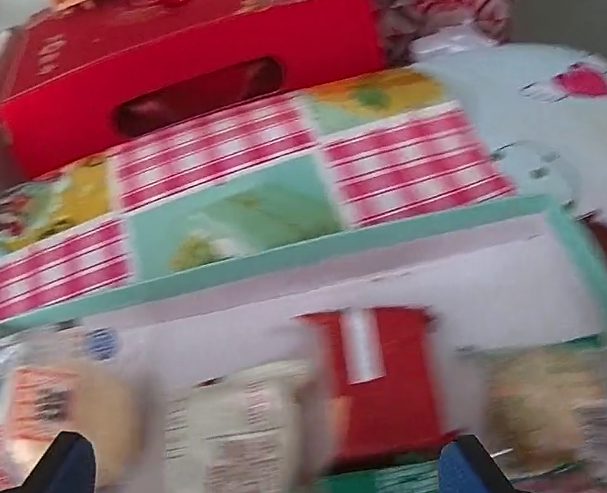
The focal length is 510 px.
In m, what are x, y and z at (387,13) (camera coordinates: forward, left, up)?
(0.481, -0.090, 0.242)

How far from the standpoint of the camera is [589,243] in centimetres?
21.0

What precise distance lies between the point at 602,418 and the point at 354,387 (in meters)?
0.097

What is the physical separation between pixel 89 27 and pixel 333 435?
448mm

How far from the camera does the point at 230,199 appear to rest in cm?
28.8

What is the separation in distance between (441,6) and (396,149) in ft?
0.954

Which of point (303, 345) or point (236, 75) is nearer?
point (303, 345)

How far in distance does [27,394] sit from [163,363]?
0.232ft

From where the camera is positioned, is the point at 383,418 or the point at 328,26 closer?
the point at 383,418

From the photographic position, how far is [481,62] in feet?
1.178

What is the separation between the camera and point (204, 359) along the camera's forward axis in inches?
8.98

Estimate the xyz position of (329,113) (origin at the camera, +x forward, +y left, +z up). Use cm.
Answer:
(31.7, -1.7, 8.5)

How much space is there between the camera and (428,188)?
28.5cm

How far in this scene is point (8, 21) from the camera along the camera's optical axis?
0.524 m

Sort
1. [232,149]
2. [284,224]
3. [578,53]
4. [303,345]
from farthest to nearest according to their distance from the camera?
1. [578,53]
2. [232,149]
3. [284,224]
4. [303,345]

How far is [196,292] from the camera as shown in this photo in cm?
23.6

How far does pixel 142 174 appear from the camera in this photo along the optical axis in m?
0.310

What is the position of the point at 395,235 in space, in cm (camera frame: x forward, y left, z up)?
(23.3, -4.3, 0.5)

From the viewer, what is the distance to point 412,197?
0.928ft

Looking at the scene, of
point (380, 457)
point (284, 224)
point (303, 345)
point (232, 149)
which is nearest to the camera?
point (380, 457)

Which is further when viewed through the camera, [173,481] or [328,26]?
[328,26]

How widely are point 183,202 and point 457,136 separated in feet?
0.565

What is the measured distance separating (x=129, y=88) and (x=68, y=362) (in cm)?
27.8
